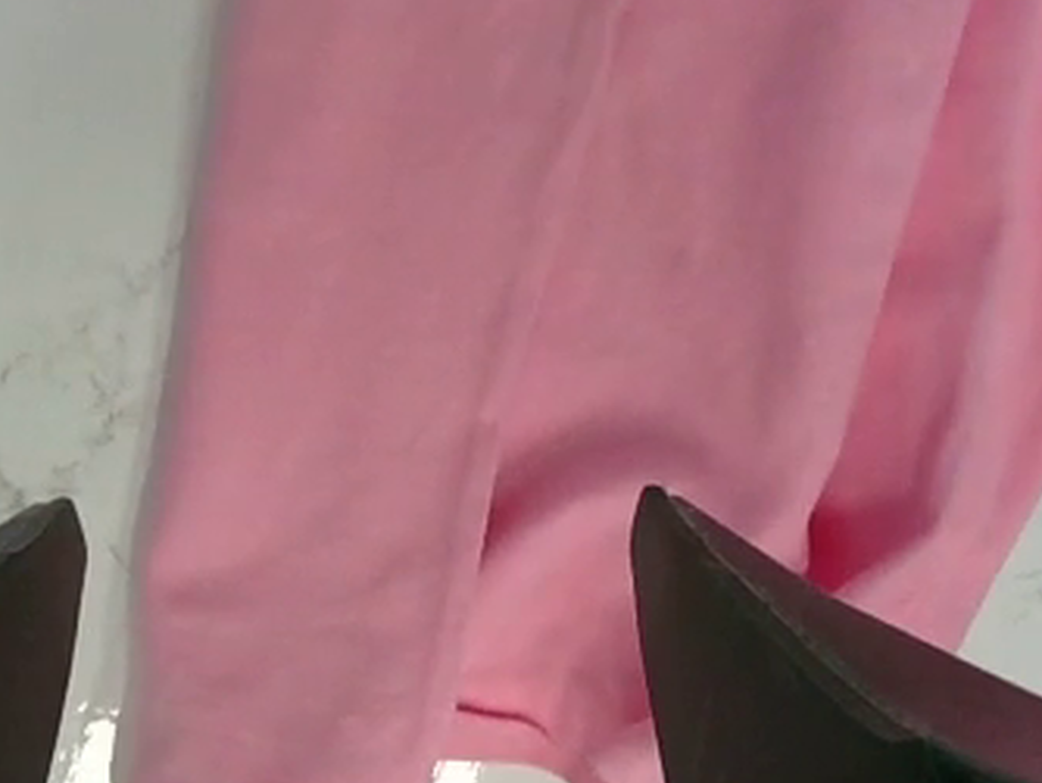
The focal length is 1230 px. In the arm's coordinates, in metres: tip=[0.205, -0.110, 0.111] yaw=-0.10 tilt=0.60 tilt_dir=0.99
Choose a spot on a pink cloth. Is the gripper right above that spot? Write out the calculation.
Pink cloth: pixel (744, 7)
Going straight down, the gripper lands at: (209, 315)
Gap right in the picture ~ 0.110 m
Gap up in the picture ~ 0.054 m
Picture right, in the arm's axes = (cos(yaw), sin(yaw)) = (cos(-0.10), sin(-0.10)) = (0.995, -0.100)
Picture up, in the arm's axes = (-sin(yaw), cos(yaw)) = (0.100, 0.995)
Move = gap right * picture right + gap up * picture up = 0.110 * (0.995, -0.100) + 0.054 * (0.100, 0.995) = (0.115, 0.043) m
New position = tip + move = (0.205, -0.110) + (0.115, 0.043) = (0.320, -0.067) m
Distance to move = sqrt(0.115**2 + 0.043**2) = 0.123 m
Lined up (within 0.02 m)? 0.123 >= 0.02, so no
